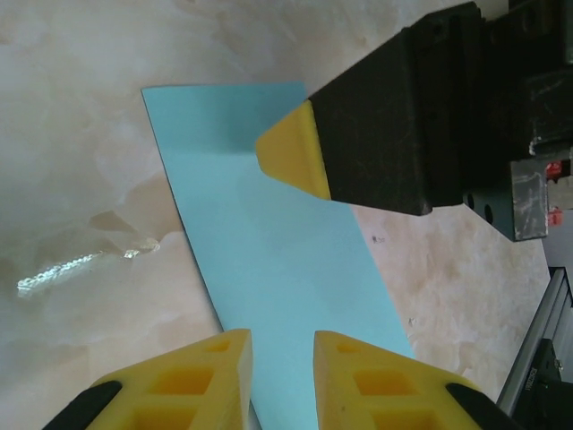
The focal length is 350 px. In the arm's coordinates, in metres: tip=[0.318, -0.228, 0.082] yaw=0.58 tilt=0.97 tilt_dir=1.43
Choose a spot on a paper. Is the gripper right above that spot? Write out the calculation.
Paper: pixel (289, 270)
Spot straight below the gripper: (166, 328)
Offset right in the picture ≈ 0.067 m
Offset up in the picture ≈ 0.026 m
Picture right, in the arm's axes = (cos(yaw), sin(yaw)) = (cos(0.58), sin(0.58)) = (0.836, 0.548)
Picture up, in the arm's axes = (-sin(yaw), cos(yaw)) = (-0.548, 0.836)
Move = offset right × picture right + offset up × picture up = 0.067 × (0.836, 0.548) + 0.026 × (-0.548, 0.836) = (0.042, 0.058) m
Goal = tip + move = (0.318, -0.228) + (0.042, 0.058) = (0.360, -0.170) m
Length of the move = √(0.042² + 0.058²) = 0.072 m
Lined up (within 0.02 m)? 0.072 ≥ 0.02, so no
